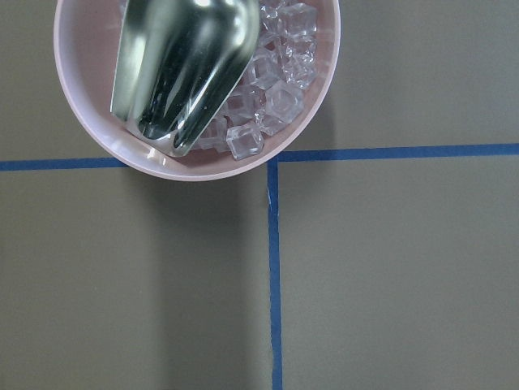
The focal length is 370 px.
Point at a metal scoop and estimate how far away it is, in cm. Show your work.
Pixel: (174, 68)
Edge pixels: (116, 64), (238, 81)
Apparent size = sqrt((238 - 116)^2 + (81 - 64)^2) = 123 px
Physical size: about 9.4 cm
Distance = focal length * physical size / apparent size = 370 * 9.4 / 123 = 28.3 cm
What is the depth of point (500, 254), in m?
0.34
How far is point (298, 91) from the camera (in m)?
0.30
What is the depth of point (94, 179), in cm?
37.0
